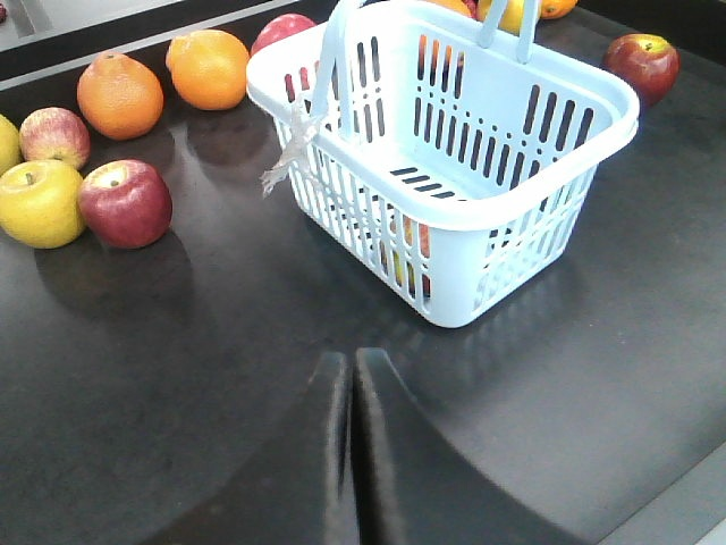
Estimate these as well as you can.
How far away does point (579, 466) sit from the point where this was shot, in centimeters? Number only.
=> 36.5
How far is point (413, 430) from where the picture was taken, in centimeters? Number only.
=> 8.3
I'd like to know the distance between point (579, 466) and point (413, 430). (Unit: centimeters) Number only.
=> 33.4
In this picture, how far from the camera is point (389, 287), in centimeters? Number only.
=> 48.3
